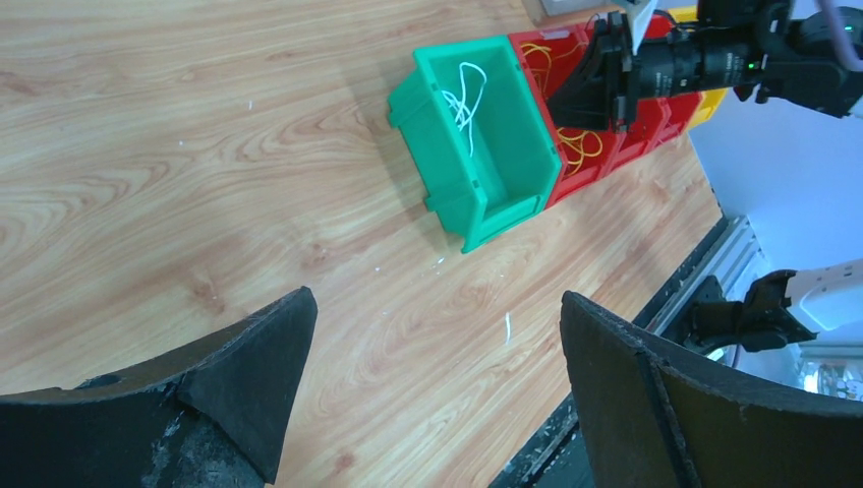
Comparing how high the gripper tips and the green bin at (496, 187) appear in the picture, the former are lower.
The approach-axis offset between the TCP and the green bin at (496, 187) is 11 inches.
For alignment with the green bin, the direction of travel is right.
